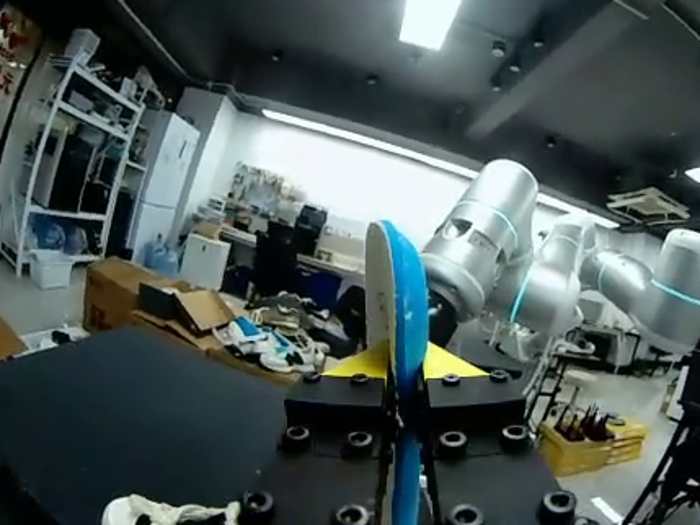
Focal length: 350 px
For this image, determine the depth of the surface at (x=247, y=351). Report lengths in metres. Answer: 1.379
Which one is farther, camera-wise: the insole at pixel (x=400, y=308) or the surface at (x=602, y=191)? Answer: surface at (x=602, y=191)
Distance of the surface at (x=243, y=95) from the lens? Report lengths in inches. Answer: 173.4
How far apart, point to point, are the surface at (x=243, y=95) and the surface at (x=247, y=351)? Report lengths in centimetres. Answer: 422.6
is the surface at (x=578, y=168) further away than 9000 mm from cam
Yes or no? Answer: no
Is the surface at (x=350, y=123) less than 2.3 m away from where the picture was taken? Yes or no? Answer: no
